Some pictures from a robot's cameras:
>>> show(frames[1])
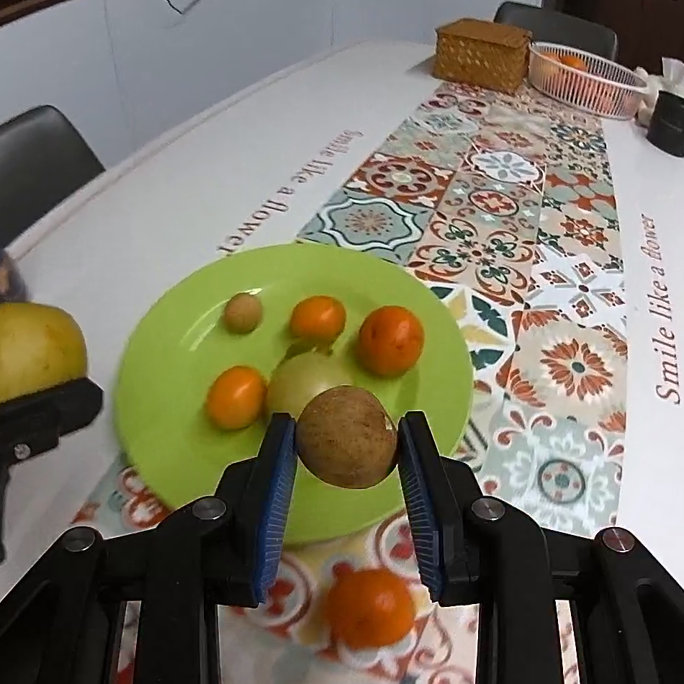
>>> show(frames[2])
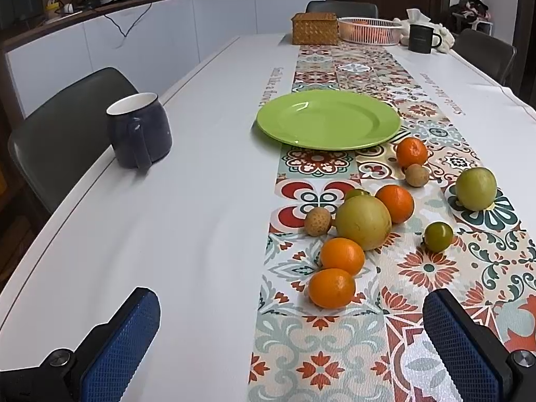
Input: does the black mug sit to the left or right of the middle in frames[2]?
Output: left
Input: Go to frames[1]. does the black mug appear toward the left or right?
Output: right
